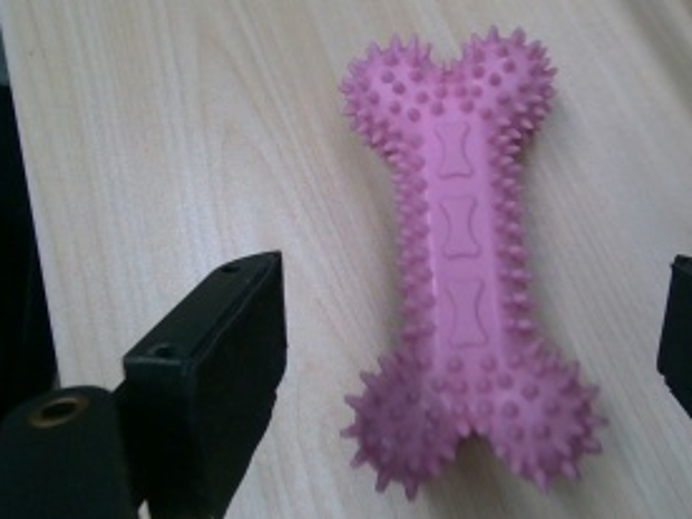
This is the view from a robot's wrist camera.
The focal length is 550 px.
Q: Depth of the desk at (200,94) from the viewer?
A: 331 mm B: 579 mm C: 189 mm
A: C: 189 mm
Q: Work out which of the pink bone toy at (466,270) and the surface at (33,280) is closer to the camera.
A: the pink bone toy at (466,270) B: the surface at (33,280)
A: A: the pink bone toy at (466,270)
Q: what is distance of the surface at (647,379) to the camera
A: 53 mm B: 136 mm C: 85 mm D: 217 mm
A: B: 136 mm
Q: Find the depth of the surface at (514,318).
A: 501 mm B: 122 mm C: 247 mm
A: B: 122 mm
